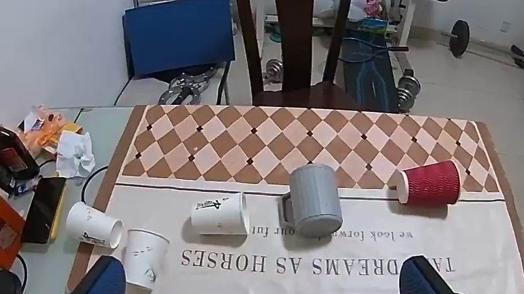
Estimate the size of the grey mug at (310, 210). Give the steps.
True size: about 11.8 cm
Edges: (304, 165), (314, 237)
Apparent size = sqrt((314 - 304)^2 + (237 - 165)^2) = 73 px
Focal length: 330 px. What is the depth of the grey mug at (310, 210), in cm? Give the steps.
Depth = focal length * true size / apparent size = 330 * 11.8 / 73 = 53.3 cm
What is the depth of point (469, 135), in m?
0.68
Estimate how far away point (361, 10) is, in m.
1.79
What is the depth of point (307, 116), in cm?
72.2
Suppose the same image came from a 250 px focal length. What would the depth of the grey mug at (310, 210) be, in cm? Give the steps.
Depth = focal length * true size / apparent size = 250 * 11.8 / 73 = 40.4 cm
